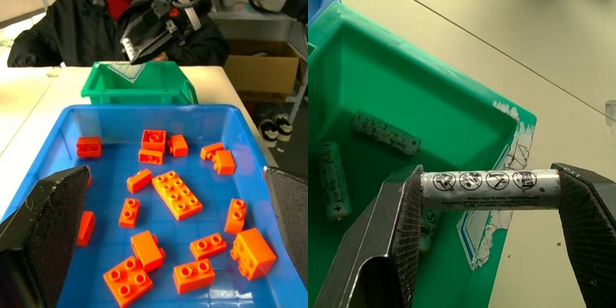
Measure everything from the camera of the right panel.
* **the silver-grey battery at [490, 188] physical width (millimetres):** 13
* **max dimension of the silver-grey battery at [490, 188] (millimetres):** 46
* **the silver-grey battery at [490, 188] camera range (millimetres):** 95
